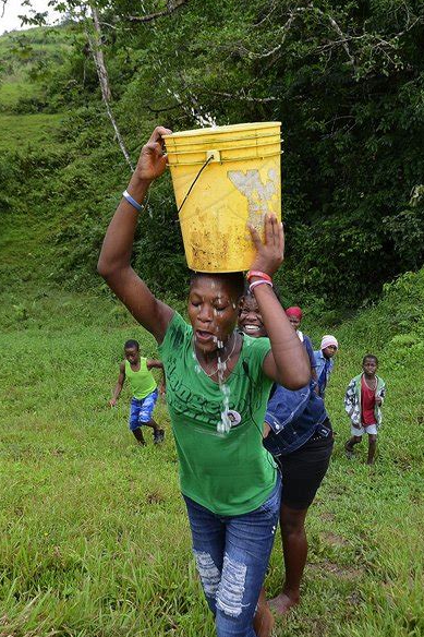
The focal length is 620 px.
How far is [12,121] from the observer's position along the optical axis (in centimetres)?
2776

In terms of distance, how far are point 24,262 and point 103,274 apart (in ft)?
61.2

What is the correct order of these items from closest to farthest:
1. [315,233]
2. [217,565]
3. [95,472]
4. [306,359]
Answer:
[306,359], [217,565], [95,472], [315,233]

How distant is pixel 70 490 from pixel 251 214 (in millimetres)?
3250

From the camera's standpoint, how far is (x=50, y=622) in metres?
2.57

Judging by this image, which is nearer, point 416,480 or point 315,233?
point 416,480

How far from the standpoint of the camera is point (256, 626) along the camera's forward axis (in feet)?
8.61

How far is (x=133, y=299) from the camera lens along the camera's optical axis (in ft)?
7.75

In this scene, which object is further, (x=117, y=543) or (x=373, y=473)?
(x=373, y=473)

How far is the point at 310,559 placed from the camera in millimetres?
3726

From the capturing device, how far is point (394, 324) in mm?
11081

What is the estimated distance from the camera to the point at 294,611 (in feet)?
10.0

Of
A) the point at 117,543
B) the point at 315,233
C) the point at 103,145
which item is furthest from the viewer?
the point at 103,145

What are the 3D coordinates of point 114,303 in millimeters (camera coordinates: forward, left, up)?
(16419, 2584, 392)

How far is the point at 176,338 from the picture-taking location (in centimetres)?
239

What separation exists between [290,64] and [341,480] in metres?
10.3

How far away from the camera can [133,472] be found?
560 cm

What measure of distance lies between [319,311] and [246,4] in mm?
6576

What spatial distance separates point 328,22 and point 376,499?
9.39 metres

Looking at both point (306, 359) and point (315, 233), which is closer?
point (306, 359)

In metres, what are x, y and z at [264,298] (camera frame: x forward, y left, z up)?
(2.03, -0.17, 0.07)

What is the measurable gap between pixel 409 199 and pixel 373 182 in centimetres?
104

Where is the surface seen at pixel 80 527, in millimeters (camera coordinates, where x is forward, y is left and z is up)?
(3793, 811, -1283)
